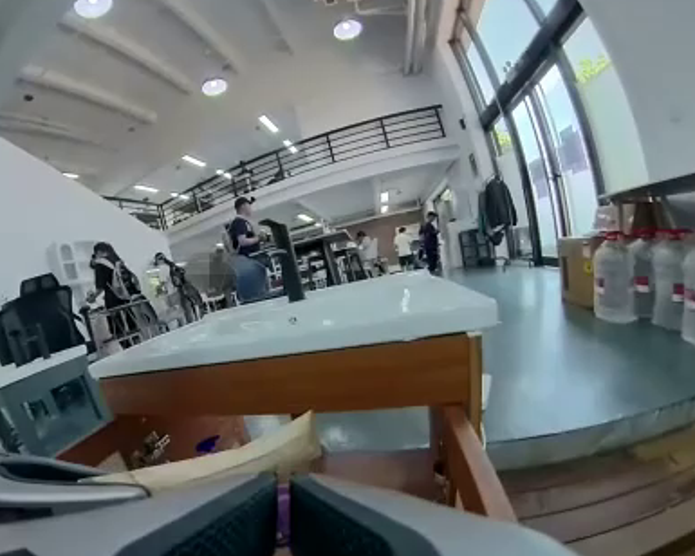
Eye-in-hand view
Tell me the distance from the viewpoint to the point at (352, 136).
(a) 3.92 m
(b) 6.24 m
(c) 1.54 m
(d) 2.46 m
(b) 6.24 m
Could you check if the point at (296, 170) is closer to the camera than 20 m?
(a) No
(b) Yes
(b) Yes
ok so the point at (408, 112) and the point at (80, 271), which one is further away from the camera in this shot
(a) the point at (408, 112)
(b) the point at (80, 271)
(a) the point at (408, 112)
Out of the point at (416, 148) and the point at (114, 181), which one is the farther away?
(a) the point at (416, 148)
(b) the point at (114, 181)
(b) the point at (114, 181)
